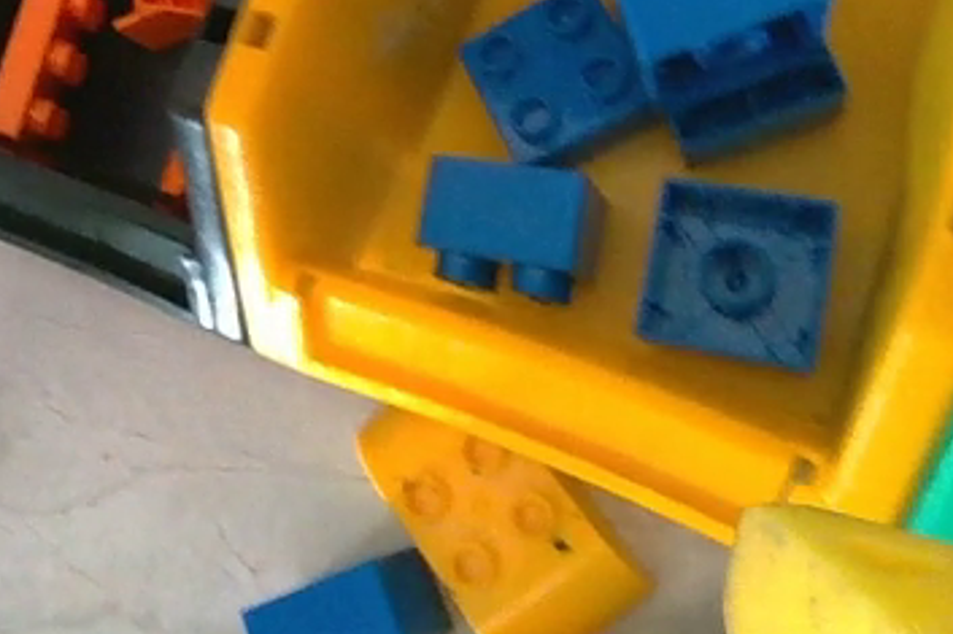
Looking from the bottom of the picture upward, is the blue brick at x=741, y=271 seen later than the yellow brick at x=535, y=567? yes
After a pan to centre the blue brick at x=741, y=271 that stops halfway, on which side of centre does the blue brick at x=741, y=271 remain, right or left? right
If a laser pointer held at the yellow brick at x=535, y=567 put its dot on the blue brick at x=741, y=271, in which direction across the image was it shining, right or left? right
